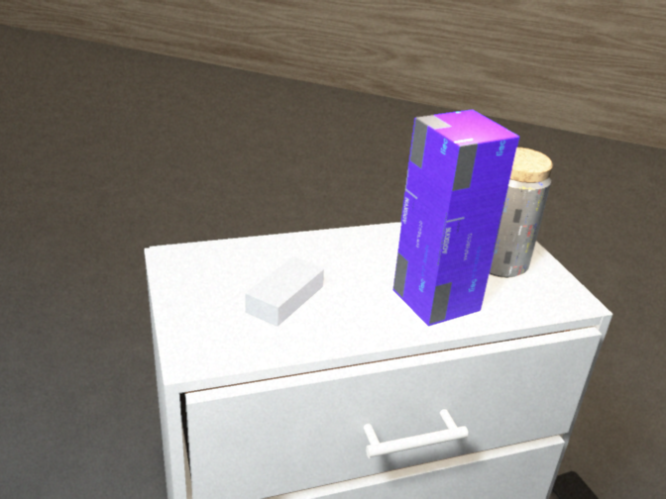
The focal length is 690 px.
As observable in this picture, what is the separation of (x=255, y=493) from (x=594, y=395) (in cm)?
112.7

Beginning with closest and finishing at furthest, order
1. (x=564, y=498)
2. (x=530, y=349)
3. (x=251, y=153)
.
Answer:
1. (x=530, y=349)
2. (x=564, y=498)
3. (x=251, y=153)

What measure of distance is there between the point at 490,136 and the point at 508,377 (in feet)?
0.85

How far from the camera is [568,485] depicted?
1.34 meters

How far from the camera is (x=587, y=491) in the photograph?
1.33 m

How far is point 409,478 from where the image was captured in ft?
2.45

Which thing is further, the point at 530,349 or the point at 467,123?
the point at 530,349

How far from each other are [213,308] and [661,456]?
1159 mm

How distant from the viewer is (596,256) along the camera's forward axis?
211.2cm

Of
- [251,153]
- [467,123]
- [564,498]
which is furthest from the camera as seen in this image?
[251,153]

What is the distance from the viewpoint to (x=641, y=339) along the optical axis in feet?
5.81

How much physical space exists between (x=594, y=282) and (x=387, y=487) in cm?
143.6

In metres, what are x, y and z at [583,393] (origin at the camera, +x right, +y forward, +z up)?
(0.286, 0.781, -0.165)

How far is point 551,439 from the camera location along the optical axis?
0.80m

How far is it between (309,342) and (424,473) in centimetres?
22.2

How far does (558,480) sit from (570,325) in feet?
2.52

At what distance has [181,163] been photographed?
8.139ft

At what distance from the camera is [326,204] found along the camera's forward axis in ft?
7.51

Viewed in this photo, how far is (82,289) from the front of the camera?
1803 millimetres

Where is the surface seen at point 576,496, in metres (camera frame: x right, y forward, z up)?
(0.470, 1.319, -0.477)

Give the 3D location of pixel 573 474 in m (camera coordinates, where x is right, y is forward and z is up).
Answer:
(0.480, 1.364, -0.450)
